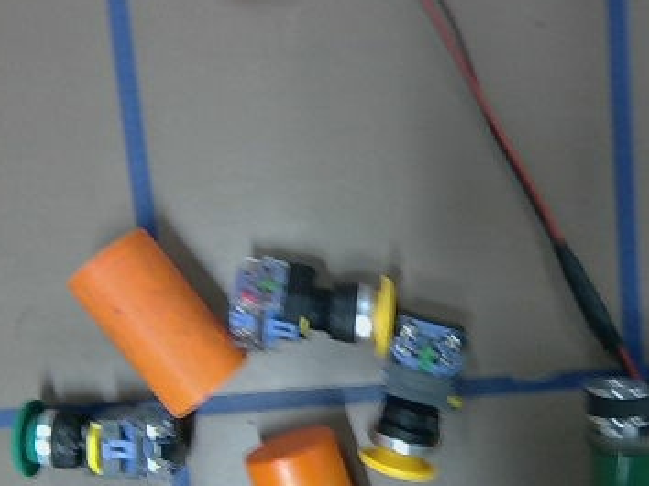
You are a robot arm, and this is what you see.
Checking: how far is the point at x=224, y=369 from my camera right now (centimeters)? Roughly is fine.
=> 40
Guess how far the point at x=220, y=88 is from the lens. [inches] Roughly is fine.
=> 17
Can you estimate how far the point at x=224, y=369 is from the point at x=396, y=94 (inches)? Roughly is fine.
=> 6
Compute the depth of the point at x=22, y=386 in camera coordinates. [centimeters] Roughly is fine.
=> 45
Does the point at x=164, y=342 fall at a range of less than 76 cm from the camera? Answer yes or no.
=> Yes.
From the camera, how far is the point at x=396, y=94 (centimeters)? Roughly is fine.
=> 42
